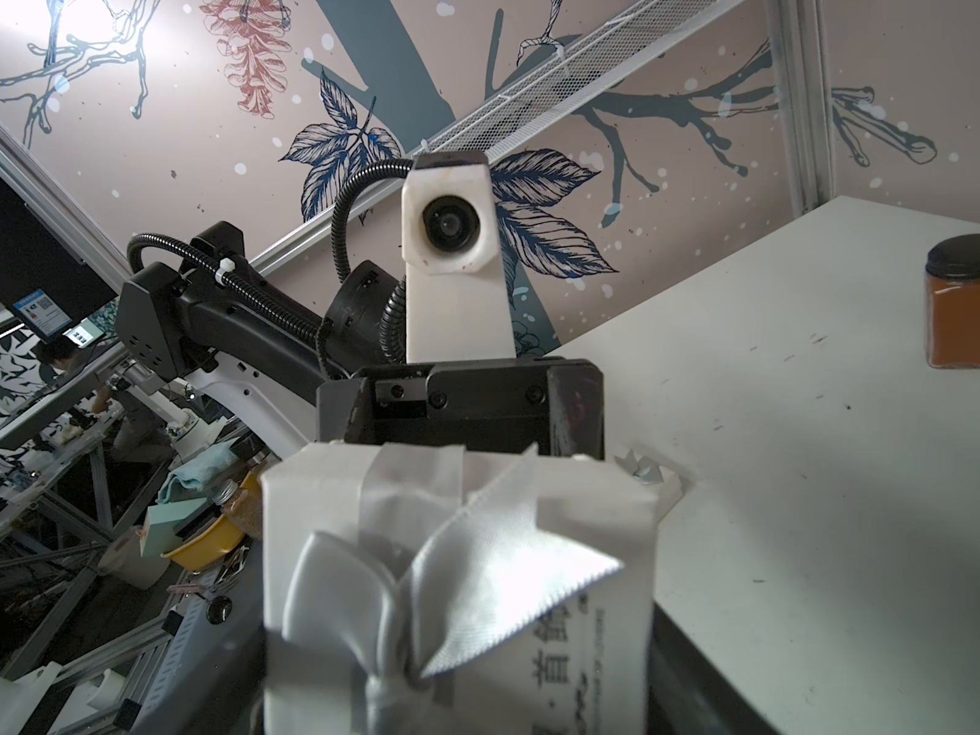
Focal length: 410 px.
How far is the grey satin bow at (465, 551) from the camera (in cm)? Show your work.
Real size: about 4.6 cm
Edges: (334, 653), (537, 496)
Size in the image = sqrt((537 - 334)^2 + (653 - 496)^2) = 257 px
Distance = focal length * real size / size in the image = 410 * 4.6 / 257 = 7.3 cm
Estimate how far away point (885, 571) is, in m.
0.301
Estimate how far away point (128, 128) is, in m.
0.592
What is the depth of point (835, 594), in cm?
30.4
